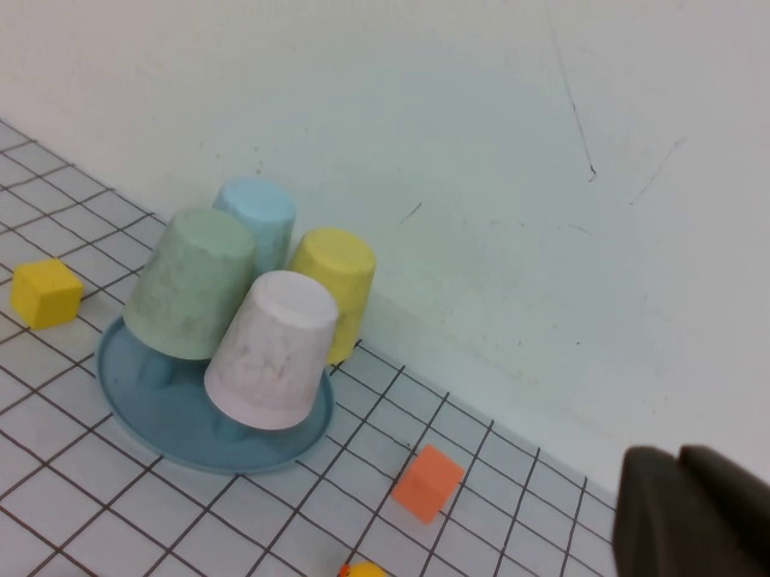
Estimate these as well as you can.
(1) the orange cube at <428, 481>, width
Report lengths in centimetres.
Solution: It's about 3.1 centimetres across.
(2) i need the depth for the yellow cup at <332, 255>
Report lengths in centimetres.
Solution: 45.1 centimetres, roughly.
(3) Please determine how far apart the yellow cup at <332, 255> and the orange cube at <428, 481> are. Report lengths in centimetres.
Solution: Straight line: 15.7 centimetres.
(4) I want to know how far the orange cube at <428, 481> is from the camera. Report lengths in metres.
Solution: It's 0.465 metres away.
